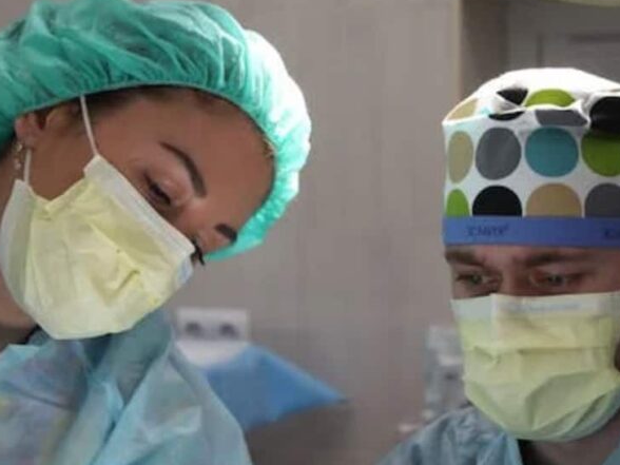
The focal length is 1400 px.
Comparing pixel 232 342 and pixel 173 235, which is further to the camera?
pixel 232 342

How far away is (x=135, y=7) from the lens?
1543 mm

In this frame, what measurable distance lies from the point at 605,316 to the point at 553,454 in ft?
0.67

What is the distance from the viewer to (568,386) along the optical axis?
1.54m

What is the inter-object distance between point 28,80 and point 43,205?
14 cm

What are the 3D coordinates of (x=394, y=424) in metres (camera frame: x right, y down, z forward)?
(0.15, 0.35, 2.54)

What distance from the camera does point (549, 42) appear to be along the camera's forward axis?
239 cm

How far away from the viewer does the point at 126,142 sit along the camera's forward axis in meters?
1.51

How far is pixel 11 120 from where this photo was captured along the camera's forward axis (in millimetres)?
1584

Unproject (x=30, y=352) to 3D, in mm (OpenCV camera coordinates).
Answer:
(-314, 135, 1573)

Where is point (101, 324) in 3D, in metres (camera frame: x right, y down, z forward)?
(-0.23, 0.10, 1.51)

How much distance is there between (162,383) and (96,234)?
0.20 m

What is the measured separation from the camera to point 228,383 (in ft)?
7.82

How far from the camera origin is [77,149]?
1.52m

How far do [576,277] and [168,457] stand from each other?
49cm

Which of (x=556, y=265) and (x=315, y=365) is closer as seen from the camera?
(x=556, y=265)

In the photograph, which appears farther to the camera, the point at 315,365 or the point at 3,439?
the point at 315,365

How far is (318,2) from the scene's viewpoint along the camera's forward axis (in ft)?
8.30

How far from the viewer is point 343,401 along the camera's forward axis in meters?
2.57

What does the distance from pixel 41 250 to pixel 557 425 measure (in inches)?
23.4

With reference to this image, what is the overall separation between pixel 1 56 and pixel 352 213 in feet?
3.52
